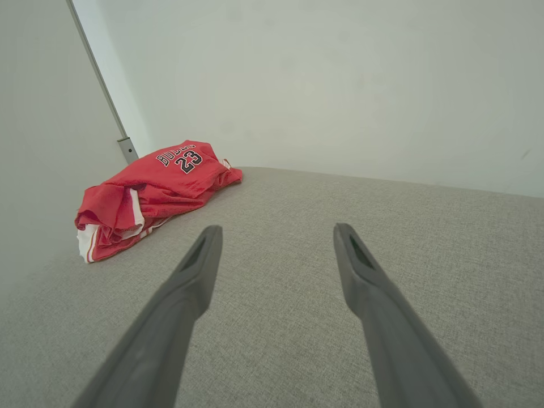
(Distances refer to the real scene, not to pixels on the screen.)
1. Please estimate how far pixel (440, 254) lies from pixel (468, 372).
about 10.6 centimeters
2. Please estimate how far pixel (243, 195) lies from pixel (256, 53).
about 40.1 centimeters
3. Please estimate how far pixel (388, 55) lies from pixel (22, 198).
about 105.9 centimeters
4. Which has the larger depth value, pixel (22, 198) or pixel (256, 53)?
pixel (22, 198)
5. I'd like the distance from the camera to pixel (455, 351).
about 15.2 centimeters
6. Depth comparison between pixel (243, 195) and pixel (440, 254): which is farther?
pixel (243, 195)
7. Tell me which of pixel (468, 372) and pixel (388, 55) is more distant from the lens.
pixel (388, 55)
